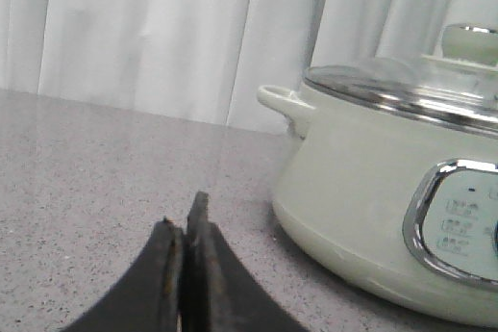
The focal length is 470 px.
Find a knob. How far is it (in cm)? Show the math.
Pixel: (469, 43)
Endpoints: (467, 61), (473, 25)
Size in the image = sqrt((473 - 467)^2 + (61 - 25)^2) = 36 px
Real size: about 2.6 cm
Depth = focal length * real size / size in the image = 470 * 2.6 / 36 = 33.9 cm
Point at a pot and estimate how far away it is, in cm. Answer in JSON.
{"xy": [392, 199], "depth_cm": 29.6}
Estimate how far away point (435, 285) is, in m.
0.29
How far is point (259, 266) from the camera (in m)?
0.35
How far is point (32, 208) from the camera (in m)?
0.38
